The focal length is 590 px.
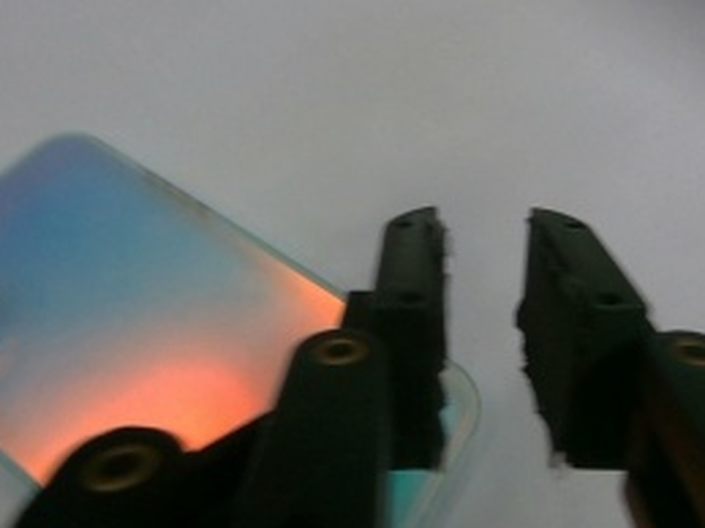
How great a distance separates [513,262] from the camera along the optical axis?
0.536 ft

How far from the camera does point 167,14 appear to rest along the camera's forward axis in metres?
0.22

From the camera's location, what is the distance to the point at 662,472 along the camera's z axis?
6.5 cm

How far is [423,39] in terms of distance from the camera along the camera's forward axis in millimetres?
210

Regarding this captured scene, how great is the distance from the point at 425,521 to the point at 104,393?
82 mm

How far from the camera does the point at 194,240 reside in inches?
6.77

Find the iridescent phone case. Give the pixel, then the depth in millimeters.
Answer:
[107, 300], 164 millimeters

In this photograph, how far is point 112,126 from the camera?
0.20m

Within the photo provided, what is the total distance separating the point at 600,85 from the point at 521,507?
0.14 m

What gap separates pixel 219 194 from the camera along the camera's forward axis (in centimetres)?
18.0

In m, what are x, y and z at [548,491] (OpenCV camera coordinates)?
(0.045, 0.053, 0.134)

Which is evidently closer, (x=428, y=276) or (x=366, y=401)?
(x=366, y=401)

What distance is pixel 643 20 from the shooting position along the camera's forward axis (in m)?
0.21

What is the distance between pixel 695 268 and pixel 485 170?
68 millimetres

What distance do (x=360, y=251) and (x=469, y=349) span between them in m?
0.04

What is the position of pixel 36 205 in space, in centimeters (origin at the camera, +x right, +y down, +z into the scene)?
(-8.9, -1.7, 18.0)

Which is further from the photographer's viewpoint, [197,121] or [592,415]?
[197,121]

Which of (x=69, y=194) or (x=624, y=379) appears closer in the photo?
(x=624, y=379)
